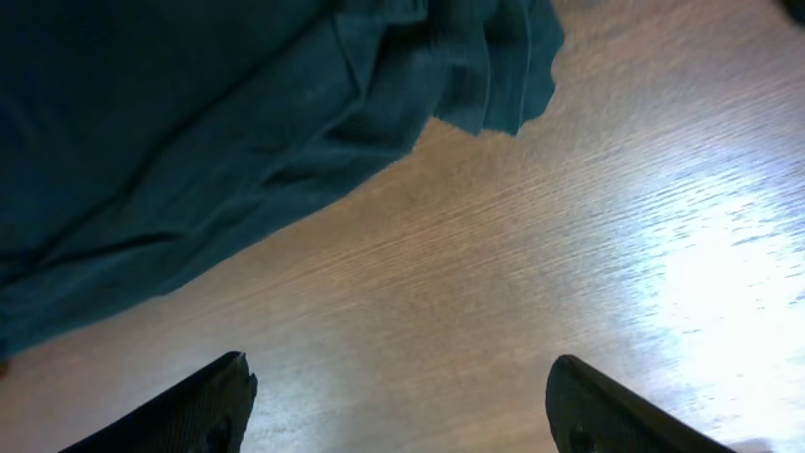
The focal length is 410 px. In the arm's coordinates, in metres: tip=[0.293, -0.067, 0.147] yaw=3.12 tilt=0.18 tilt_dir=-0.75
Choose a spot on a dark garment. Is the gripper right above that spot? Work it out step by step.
Dark garment: pixel (203, 113)
Going straight down, the gripper lands at: (435, 202)
Error right in the image ≈ -0.140 m
Error up in the image ≈ 0.051 m
Image right, in the arm's axes = (cos(yaw), sin(yaw)) = (cos(3.12), sin(3.12)) = (-1.000, 0.022)
Image up, in the arm's axes = (-sin(yaw), cos(yaw)) = (-0.022, -1.000)
Move = error right * image right + error up * image up = -0.140 * (-1.000, 0.022) + 0.051 * (-0.022, -1.000) = (0.139, -0.054) m
Target = tip + move = (0.293, -0.067) + (0.139, -0.054) = (0.432, -0.121) m
Distance to move = sqrt(0.139^2 + (-0.054)^2) = 0.149 m
Lined up (within 0.02 m)? 0.149 >= 0.02, so no
